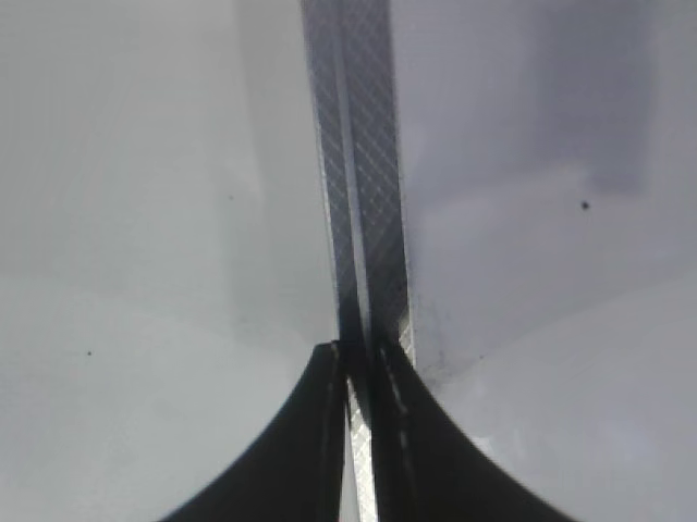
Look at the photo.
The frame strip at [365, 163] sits 0.118 m from the camera.
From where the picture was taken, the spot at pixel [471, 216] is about 0.123 m away.
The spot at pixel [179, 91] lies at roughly 0.129 m from the camera.
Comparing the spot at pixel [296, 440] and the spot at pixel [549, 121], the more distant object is the spot at pixel [549, 121].
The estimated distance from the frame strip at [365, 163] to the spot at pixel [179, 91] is 0.049 m.
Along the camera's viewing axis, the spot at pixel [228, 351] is 0.147 m out.
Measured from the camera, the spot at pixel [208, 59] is 0.127 m away.
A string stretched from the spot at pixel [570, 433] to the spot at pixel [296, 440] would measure 0.098 m.
